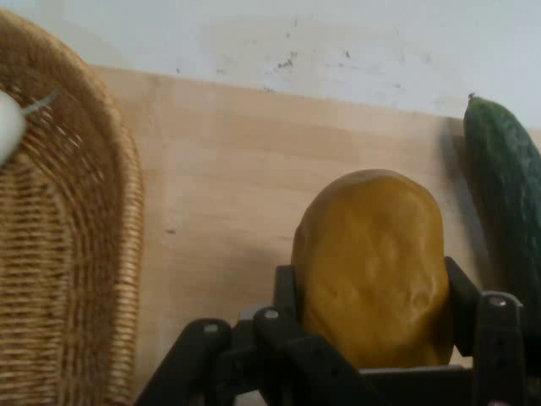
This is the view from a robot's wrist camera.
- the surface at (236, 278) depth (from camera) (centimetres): 29.3
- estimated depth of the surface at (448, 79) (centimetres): 37.9
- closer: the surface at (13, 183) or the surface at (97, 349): surface at (97, 349)
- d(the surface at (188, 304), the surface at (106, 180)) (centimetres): 8.0
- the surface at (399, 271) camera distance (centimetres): 15.4
